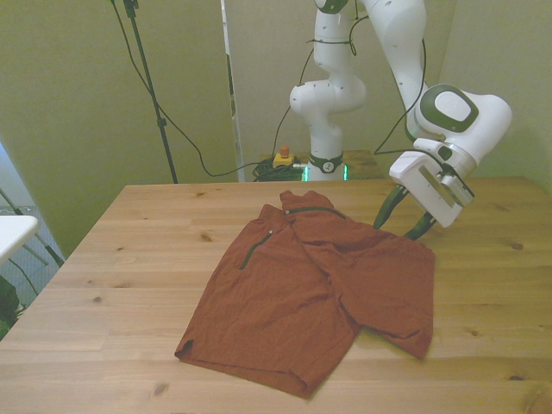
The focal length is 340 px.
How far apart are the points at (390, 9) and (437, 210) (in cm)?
42.2
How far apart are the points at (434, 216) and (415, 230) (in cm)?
4.9
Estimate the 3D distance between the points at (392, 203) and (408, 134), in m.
0.220
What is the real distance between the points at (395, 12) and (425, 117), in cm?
22.4
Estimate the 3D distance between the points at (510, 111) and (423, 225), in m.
0.269
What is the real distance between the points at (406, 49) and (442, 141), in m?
0.225
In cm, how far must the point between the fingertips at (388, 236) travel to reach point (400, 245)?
4.0
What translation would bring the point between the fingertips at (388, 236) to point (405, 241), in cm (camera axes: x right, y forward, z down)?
4.0, 1.1, 1.2
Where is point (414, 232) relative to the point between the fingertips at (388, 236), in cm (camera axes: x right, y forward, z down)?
5.8, 0.8, -0.8
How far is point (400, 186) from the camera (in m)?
0.667
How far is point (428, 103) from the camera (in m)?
0.662
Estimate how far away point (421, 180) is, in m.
0.661
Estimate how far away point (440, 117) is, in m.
0.652
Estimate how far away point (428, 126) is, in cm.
68.1
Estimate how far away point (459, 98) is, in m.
0.645
